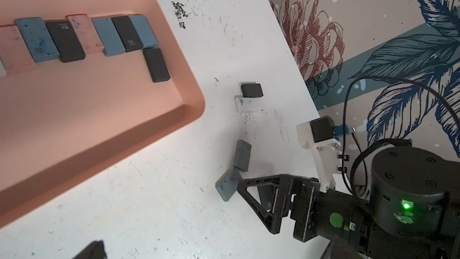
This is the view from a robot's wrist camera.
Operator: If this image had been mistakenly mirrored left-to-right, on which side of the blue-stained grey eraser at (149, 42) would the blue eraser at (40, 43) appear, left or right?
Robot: Right.
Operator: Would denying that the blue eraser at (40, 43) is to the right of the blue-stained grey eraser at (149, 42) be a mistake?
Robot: No.
